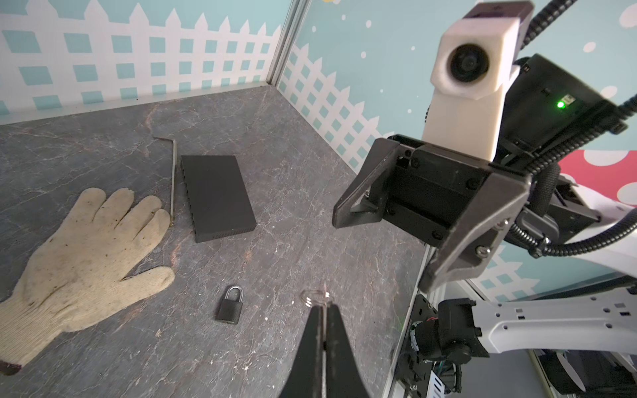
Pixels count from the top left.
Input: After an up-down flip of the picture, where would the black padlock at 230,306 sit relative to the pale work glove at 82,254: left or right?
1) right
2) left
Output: 1
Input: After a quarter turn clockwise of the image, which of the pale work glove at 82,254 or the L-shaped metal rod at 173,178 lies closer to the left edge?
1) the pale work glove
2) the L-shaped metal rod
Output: 1
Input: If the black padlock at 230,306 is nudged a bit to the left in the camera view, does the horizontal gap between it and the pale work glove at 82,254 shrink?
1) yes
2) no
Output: 1
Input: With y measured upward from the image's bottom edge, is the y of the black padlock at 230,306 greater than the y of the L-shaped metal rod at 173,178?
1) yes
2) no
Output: 2
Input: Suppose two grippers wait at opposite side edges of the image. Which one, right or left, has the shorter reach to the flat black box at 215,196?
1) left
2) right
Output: 1
